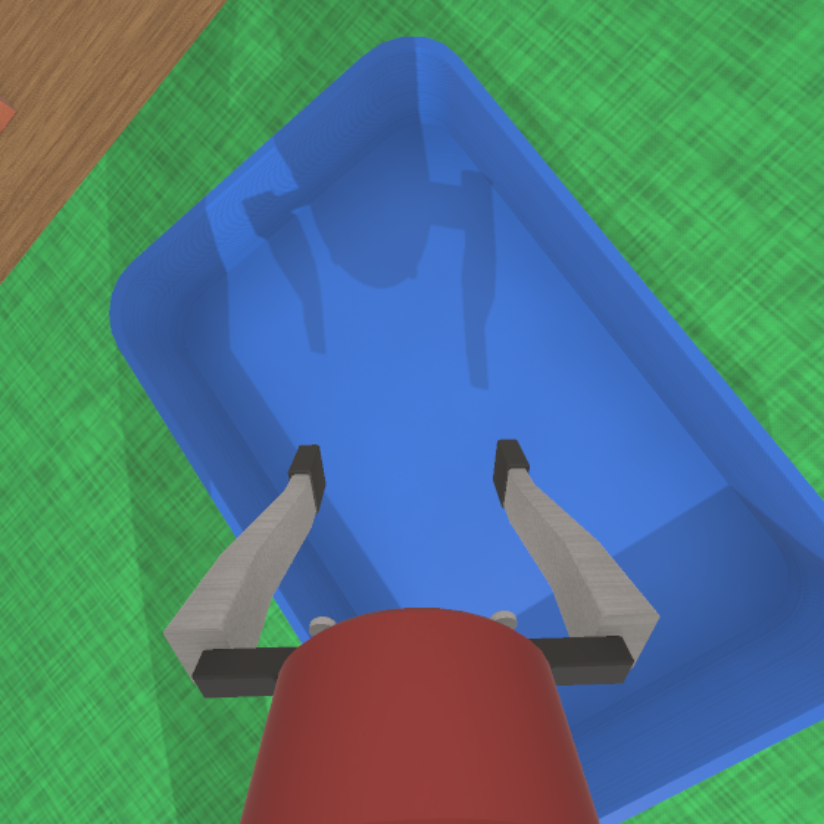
With respect to the TCP, which is closer, pixel <480, 184> or the tray at <452, 342>? Reply in plain English. -> The tray at <452, 342>, it's closer.
Is pixel <342, 219> leftward or rightward of the gripper? Reply in plain English. -> Left, no doubt.
Give the distance from the end effector fingertips to pixel <489, 443>. Reply in plain English. -> Around 4.9 cm to pixel <489, 443>.
